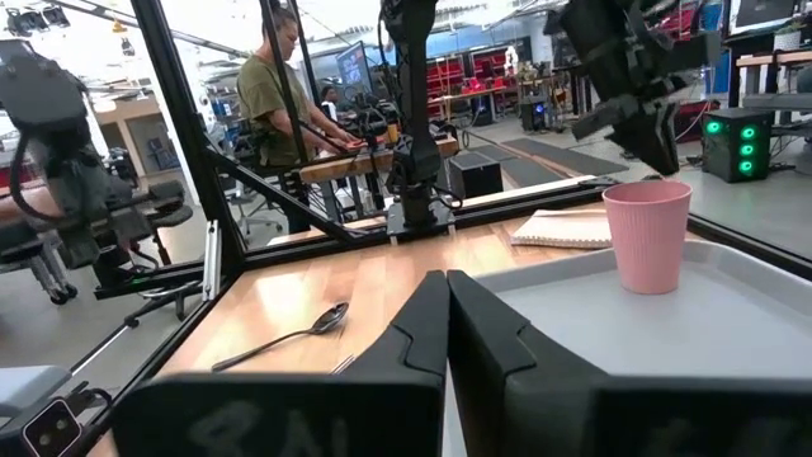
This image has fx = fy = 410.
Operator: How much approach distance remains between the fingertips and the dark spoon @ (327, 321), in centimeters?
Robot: 34.6 cm
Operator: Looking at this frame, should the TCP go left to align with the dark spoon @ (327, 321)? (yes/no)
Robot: yes
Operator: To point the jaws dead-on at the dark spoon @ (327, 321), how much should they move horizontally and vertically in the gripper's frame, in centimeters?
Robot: left 10.8 cm; down 23.4 cm
